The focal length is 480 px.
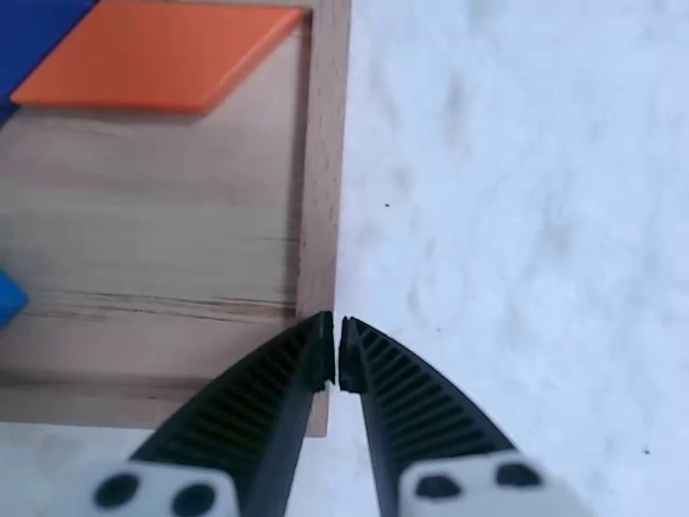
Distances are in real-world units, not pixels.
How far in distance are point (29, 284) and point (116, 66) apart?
0.064m

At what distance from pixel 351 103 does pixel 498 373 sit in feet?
0.283

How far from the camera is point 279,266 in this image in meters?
0.134

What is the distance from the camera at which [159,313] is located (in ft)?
0.445

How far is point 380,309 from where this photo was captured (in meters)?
0.137

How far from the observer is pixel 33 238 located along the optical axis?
13.2 centimetres

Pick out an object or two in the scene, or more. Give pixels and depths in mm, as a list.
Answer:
- tray (324, 162): 126 mm

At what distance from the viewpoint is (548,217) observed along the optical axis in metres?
0.134

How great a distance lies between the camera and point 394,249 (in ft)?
0.443

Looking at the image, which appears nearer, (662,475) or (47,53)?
(47,53)

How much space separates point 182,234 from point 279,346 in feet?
0.147

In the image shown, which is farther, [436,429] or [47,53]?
[47,53]

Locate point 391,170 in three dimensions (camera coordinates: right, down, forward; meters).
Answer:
(0.009, -0.024, 0.132)

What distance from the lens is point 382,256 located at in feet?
0.444

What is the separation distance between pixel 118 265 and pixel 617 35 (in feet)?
0.482

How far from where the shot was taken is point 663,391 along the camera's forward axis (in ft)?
0.464

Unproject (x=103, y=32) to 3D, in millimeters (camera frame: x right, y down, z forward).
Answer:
(-61, -55, 118)

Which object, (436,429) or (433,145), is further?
(433,145)
